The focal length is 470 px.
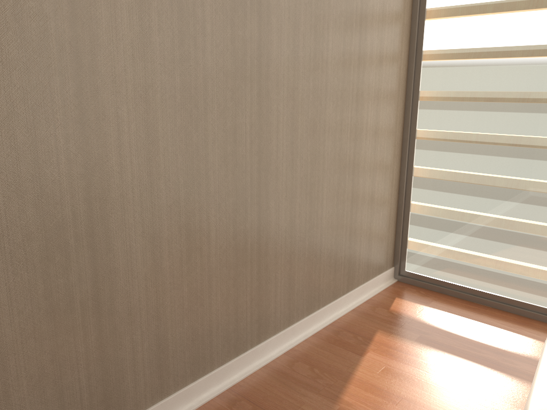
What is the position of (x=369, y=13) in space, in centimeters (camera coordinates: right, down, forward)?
(65, -130, 320)

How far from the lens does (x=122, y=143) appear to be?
1.94m

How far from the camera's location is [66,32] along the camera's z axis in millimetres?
1699

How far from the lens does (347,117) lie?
3203 millimetres

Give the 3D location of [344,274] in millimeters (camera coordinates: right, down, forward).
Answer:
(529, 513, 3516)

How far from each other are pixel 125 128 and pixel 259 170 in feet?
2.83

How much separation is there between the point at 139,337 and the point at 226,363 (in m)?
0.67

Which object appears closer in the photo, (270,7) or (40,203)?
(40,203)

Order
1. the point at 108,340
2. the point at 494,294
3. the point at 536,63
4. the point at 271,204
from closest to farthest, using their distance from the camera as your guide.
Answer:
the point at 108,340 → the point at 271,204 → the point at 536,63 → the point at 494,294

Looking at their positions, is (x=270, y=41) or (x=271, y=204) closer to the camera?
(x=270, y=41)

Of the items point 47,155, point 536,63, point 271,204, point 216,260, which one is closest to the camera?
point 47,155

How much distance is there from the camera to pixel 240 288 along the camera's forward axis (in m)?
2.64

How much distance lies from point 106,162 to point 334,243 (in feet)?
6.11

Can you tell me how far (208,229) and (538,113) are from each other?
7.96 feet

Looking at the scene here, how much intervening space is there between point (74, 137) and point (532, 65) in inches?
117

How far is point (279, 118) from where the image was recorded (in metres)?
2.66

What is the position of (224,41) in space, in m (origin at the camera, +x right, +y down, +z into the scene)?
(-0.24, -0.78, 2.27)

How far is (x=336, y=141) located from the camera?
3.15 meters

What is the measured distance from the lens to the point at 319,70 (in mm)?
2880

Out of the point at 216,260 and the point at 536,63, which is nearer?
the point at 216,260

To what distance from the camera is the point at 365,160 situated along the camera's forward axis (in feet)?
11.4

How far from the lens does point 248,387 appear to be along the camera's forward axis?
2635 mm

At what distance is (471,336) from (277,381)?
142 cm
